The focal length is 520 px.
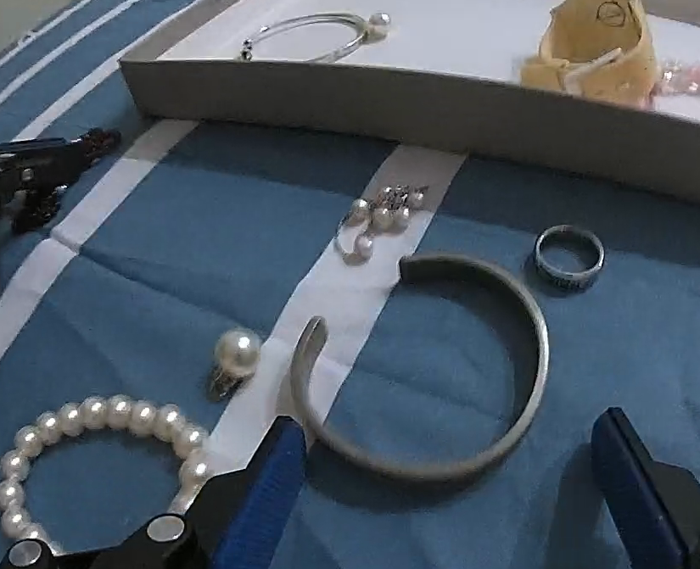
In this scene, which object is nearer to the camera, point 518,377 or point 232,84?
point 518,377

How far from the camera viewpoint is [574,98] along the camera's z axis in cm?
14.3

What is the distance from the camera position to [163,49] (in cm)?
25.1

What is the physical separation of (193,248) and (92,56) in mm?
279

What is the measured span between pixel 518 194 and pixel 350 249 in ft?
0.194

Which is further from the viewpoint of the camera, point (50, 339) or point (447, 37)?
point (447, 37)

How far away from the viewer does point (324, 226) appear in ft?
0.569

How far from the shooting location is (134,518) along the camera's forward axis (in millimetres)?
120

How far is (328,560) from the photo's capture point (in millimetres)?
107

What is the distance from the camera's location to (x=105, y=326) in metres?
0.164

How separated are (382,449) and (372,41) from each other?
21.5 centimetres

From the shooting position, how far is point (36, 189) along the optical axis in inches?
8.18

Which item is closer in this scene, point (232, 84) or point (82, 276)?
point (82, 276)

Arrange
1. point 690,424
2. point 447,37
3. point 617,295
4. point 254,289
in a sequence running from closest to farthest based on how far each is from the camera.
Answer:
point 690,424 < point 617,295 < point 254,289 < point 447,37

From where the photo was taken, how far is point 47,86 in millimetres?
334

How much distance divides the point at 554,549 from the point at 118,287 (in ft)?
0.519

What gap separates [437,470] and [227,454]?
54mm

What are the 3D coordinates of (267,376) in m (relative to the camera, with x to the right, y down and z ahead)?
(-0.023, 0.025, 0.141)

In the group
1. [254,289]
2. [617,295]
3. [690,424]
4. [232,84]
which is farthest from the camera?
[232,84]

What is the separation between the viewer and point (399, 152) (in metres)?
0.191

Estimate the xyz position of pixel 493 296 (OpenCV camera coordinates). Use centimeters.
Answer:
(4.0, 0.3, 14.3)

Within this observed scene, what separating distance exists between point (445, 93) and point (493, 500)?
0.126 metres

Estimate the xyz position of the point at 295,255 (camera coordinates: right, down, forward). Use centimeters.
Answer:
(-1.7, -0.9, 16.7)
